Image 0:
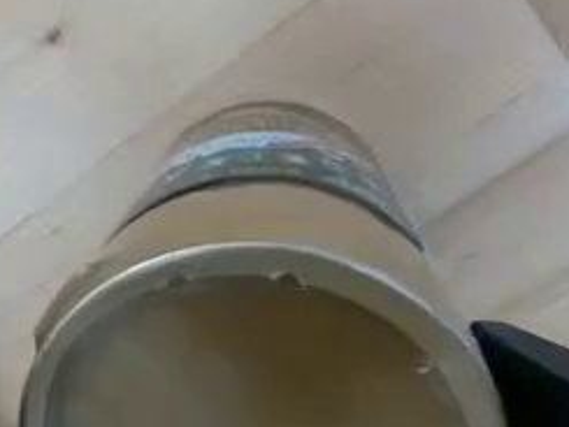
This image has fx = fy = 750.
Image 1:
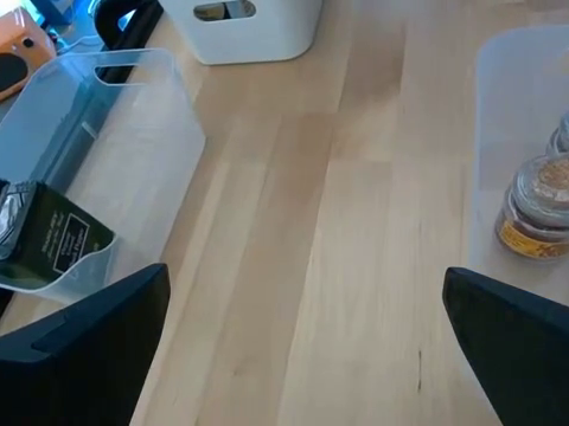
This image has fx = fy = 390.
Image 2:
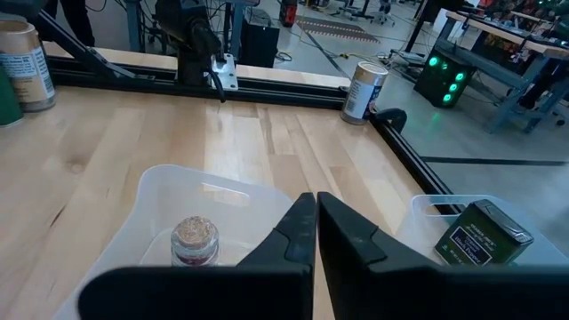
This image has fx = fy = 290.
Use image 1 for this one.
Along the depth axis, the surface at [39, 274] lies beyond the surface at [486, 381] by 0.139m.
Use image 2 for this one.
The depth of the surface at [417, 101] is 3.174m.
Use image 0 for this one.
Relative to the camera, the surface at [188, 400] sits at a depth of 0.088m.
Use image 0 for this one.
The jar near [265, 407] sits 0.089m from the camera.
